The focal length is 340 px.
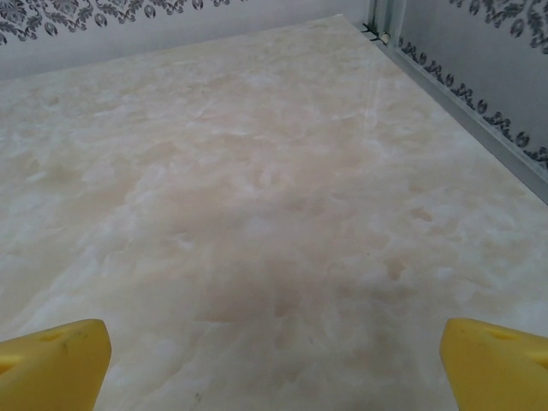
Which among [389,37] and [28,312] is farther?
[389,37]

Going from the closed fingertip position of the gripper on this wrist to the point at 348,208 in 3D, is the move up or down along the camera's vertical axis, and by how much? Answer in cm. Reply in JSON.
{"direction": "up", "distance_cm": 3.6}

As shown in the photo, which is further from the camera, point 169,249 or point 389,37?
point 389,37

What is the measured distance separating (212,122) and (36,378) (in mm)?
273

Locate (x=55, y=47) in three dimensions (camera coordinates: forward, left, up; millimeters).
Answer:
(416, 274, 202)

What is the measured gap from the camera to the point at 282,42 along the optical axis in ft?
1.370

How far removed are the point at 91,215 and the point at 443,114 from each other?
300 millimetres

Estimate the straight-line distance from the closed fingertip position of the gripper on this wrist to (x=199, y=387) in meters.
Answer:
0.096

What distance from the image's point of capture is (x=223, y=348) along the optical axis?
176 mm

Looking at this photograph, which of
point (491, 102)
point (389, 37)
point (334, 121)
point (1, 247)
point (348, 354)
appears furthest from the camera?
point (389, 37)

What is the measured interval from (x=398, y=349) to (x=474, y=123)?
28.5 centimetres

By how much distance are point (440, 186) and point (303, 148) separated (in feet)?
0.353

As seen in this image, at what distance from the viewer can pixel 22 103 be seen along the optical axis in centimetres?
37.3

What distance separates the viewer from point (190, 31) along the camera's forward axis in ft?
1.444

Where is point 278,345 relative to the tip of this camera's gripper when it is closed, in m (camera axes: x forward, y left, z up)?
(0.081, -0.002, -0.035)

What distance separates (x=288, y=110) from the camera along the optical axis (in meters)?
0.316

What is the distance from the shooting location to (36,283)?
21.2cm

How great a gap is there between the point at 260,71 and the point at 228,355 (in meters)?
0.303

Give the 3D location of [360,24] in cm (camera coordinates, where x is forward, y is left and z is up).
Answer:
(47.5, -12.3, 26.2)

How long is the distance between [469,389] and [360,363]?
8.9 cm

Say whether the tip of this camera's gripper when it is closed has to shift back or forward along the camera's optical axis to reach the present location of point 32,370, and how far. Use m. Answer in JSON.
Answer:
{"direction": "back", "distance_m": 0.027}

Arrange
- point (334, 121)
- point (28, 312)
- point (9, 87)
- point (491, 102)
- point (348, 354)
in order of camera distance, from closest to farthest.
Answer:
point (348, 354) → point (28, 312) → point (334, 121) → point (491, 102) → point (9, 87)

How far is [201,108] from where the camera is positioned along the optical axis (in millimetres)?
333

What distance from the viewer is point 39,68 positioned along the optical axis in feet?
1.403

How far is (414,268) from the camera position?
0.197 metres

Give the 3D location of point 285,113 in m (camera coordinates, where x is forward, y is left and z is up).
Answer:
(0.314, -0.011, 0.089)

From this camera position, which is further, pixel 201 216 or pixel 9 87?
pixel 9 87
